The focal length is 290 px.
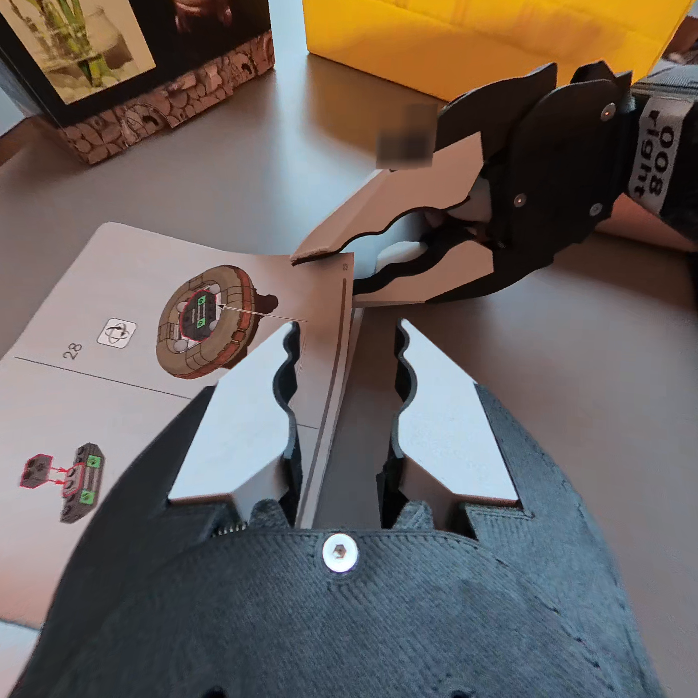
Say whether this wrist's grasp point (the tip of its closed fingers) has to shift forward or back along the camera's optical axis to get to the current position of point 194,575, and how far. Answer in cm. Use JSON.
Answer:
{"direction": "back", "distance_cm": 10.5}

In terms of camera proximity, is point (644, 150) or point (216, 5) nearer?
point (644, 150)

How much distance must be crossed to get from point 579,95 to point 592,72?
0.44 inches

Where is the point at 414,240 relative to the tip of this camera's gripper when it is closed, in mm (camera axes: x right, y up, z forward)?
(48, 65, 61)

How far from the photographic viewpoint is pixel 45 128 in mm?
197

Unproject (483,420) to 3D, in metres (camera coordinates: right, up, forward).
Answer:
(0.037, -0.019, 0.080)

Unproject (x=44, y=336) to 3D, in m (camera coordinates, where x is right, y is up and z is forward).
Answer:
(-0.166, 0.007, 0.159)

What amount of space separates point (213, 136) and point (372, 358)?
0.720 feet

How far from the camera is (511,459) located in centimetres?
7.0

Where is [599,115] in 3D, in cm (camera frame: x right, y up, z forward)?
(10.5, 9.8, 12.3)

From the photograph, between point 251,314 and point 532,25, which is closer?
point 251,314

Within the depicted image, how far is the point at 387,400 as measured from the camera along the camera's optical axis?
0.167 metres

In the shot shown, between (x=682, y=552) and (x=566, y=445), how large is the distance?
7.2cm

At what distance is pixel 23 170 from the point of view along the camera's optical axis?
0.654ft

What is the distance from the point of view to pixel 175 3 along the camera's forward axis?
18.9 cm

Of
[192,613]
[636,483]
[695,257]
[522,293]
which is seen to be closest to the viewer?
[192,613]

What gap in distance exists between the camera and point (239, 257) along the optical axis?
19.2cm

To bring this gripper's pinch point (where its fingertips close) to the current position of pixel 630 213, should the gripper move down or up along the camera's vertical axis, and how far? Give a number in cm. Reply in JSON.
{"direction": "up", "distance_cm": 8.4}

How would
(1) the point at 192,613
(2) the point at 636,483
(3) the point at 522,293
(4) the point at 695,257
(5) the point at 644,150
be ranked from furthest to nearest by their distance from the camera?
(4) the point at 695,257
(3) the point at 522,293
(2) the point at 636,483
(5) the point at 644,150
(1) the point at 192,613

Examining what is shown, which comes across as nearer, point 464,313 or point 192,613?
point 192,613

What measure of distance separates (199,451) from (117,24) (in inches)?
10.25

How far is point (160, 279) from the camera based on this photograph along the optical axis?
7.06 inches

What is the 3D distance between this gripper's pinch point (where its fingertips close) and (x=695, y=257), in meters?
0.295

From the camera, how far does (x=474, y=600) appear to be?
45mm

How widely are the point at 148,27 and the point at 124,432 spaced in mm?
248

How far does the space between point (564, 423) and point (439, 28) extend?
0.313 meters

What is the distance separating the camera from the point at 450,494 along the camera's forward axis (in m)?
0.062
